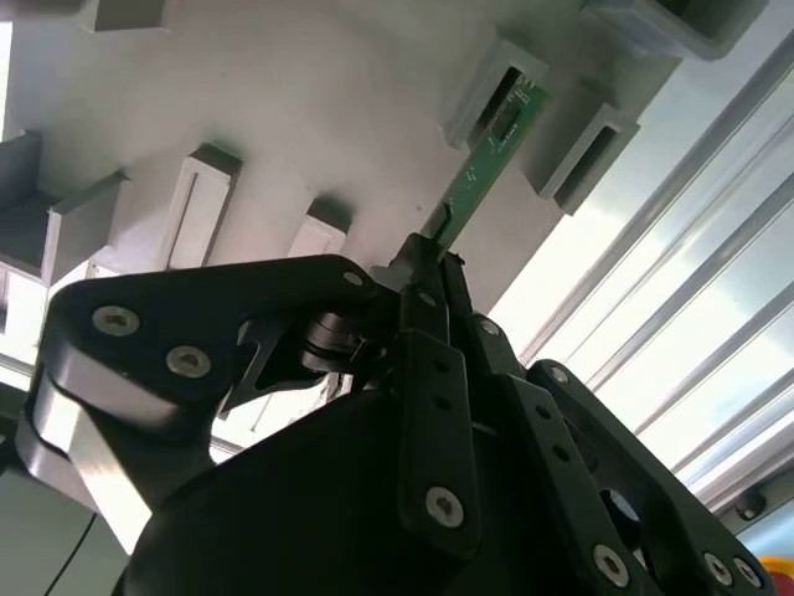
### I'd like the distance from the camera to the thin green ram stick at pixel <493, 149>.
6.1 inches

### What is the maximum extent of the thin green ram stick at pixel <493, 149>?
2.2 inches

